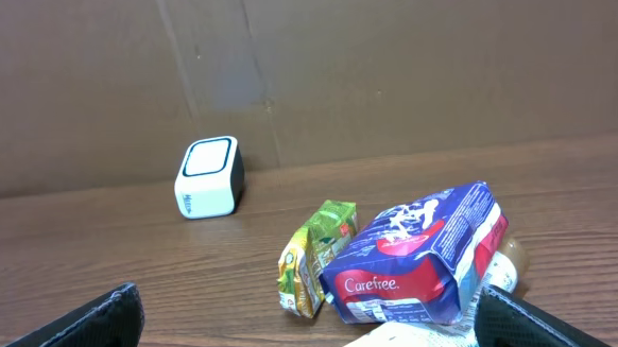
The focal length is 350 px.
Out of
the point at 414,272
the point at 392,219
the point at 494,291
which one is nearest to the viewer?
the point at 494,291

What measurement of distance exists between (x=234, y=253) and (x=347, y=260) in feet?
0.674

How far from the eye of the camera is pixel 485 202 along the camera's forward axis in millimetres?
278

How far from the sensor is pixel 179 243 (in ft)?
1.564

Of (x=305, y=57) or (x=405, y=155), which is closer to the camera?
(x=305, y=57)

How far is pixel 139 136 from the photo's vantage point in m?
0.679

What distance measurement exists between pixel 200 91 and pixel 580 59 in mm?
604

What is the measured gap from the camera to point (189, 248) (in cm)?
46.1

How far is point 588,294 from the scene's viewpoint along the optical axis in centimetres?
28.9

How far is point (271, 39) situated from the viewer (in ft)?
1.837

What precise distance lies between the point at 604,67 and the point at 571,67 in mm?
43

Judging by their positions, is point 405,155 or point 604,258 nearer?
point 604,258

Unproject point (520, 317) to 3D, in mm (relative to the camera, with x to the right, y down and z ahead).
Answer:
(46, 32, 75)

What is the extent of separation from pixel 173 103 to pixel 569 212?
62.5cm

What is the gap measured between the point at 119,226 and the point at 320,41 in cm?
44.1

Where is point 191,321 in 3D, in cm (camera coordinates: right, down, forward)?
(-11.8, 14.9, 34.3)

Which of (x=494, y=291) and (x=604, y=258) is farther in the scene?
(x=604, y=258)

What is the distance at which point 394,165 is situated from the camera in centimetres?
57.8

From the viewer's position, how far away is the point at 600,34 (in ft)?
1.596

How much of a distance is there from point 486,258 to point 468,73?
0.375 meters

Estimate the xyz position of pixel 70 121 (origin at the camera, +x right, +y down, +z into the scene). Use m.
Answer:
(-0.482, -0.105, 0.689)

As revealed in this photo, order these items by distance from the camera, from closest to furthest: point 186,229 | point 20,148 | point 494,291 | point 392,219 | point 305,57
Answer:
1. point 494,291
2. point 392,219
3. point 186,229
4. point 305,57
5. point 20,148

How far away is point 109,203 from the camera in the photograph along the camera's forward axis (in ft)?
2.130
